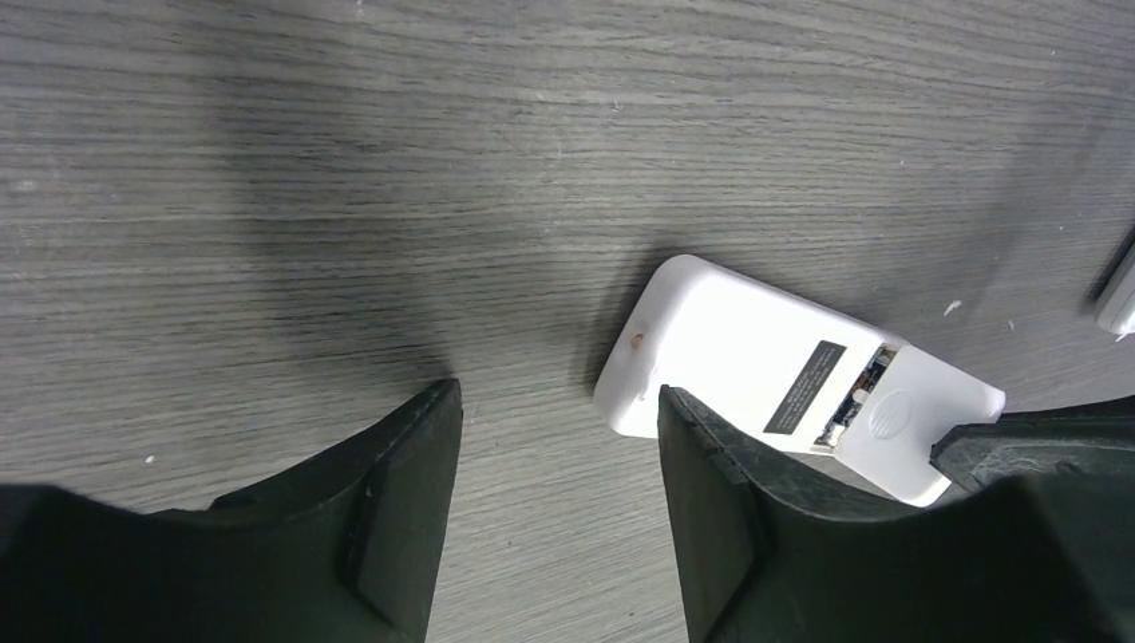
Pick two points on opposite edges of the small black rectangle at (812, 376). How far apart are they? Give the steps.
Actual size ≈ 3.6 cm
Edge pixels: (776, 433), (834, 343)
Size in the image = √((834 - 776)² + (433 - 343)²) = 107 px
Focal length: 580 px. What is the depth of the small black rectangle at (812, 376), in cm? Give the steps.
Distance from the camera = focal length × actual size / size in the image = 580 × 3.6 / 107 = 19.5 cm
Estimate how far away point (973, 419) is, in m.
0.188
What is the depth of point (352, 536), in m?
0.075
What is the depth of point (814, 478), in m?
0.085
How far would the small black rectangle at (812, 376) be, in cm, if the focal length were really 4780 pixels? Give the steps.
Distance from the camera = focal length × actual size / size in the image = 4780 × 3.6 / 107 = 160.8 cm
